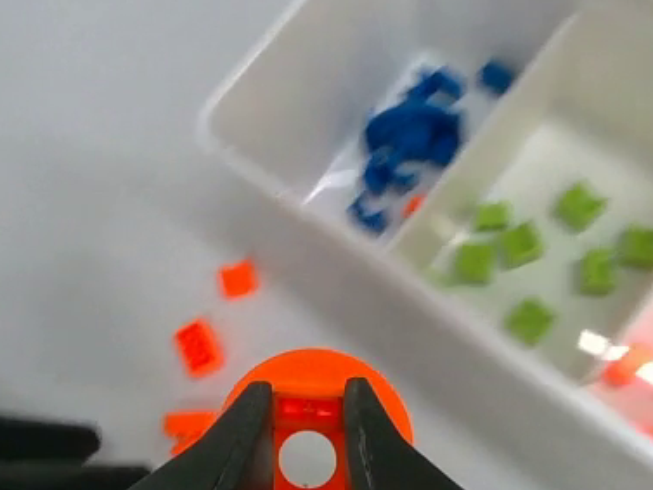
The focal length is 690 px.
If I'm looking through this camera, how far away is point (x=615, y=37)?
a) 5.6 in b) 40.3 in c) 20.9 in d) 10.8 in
d
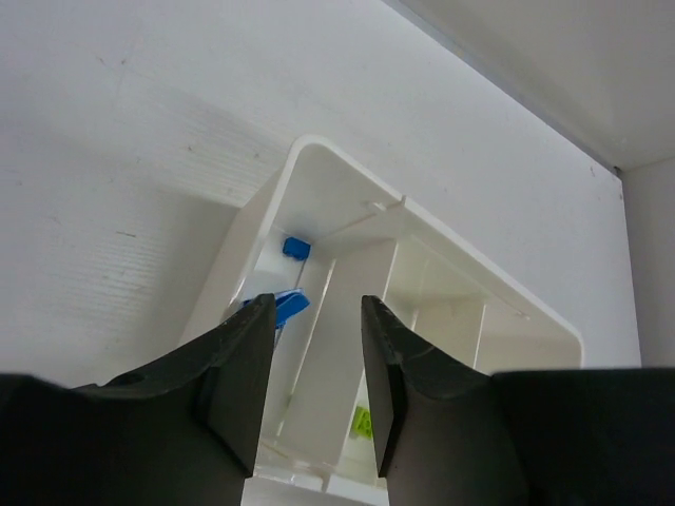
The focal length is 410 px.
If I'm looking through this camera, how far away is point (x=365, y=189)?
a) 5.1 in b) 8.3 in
b
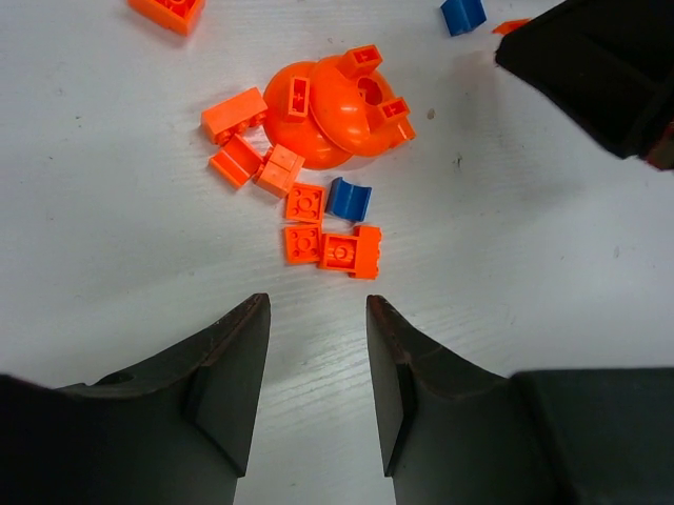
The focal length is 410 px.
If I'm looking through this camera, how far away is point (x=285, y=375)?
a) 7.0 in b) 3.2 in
a
